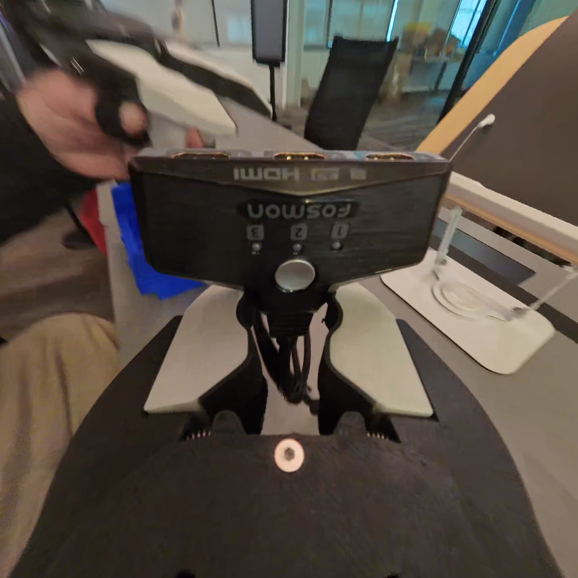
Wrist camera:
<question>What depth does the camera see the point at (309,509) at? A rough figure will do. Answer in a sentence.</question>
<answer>Along the camera's viewing axis, the point at (309,509) is 0.04 m out.</answer>
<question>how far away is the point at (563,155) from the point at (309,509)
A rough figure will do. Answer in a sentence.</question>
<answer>Taking depth into account, the point at (309,509) and the point at (563,155) are 0.40 m apart.</answer>
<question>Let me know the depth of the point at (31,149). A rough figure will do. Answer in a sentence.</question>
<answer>In this image, the depth of the point at (31,149) is roughly 0.20 m.</answer>
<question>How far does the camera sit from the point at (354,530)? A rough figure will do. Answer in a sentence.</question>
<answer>The point at (354,530) appears at a camera distance of 0.04 m.</answer>
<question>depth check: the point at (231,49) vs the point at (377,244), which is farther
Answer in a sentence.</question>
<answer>Of the point at (231,49) and the point at (377,244), the one with the larger depth is the point at (231,49).</answer>
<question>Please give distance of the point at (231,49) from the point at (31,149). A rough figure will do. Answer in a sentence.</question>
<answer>The estimated distance from the point at (31,149) to the point at (231,49) is 5.36 m.</answer>
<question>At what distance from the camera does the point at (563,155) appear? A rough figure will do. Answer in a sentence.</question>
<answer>The distance between the camera and the point at (563,155) comes out to 0.26 m.</answer>
